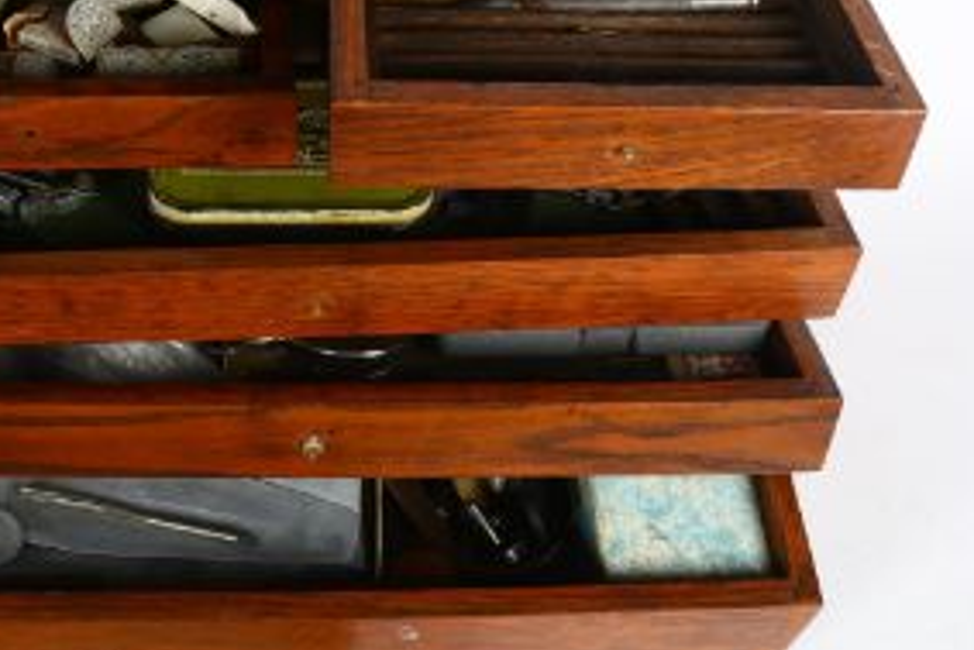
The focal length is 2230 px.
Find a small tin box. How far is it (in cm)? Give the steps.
Pixel: (672, 524)
Edges: (579, 517), (765, 538)
Apparent span = sqrt((765 - 579)^2 + (538 - 517)^2) = 187 px
Physical span: about 7.2 cm
Distance from the camera = focal length * physical span / apparent span = 2230 * 7.2 / 187 = 85.9 cm
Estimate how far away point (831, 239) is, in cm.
76.9
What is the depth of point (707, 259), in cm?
76.6
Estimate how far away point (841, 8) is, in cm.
74.2
